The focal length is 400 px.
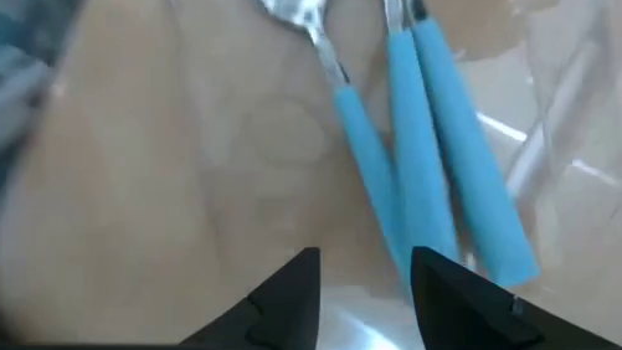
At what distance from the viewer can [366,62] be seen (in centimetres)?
14.2

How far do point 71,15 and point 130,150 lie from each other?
58 mm

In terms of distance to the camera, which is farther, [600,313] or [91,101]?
[91,101]

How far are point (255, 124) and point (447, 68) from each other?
7.0 cm

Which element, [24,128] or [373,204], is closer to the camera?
[373,204]

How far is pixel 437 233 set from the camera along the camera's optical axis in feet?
0.39

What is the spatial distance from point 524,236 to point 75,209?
0.17 meters

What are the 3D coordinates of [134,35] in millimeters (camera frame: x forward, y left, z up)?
(158, 67, 53)

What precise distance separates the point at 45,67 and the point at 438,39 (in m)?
0.15

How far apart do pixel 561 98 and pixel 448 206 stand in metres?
0.06

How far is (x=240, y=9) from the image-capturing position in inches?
5.93

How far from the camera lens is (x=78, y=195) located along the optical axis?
0.16 metres

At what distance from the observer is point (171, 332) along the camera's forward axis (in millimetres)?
157

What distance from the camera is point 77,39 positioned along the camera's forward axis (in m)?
0.16

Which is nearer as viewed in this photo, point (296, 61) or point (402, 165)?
point (402, 165)

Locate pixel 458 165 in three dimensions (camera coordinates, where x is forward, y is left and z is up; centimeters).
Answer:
(12.7, -4.8, 0.3)

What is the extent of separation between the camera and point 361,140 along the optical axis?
13.4 centimetres

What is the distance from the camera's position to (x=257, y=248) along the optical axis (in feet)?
0.49

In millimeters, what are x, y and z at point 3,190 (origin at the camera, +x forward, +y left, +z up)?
(169, 127, -7)

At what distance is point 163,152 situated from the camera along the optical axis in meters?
0.16
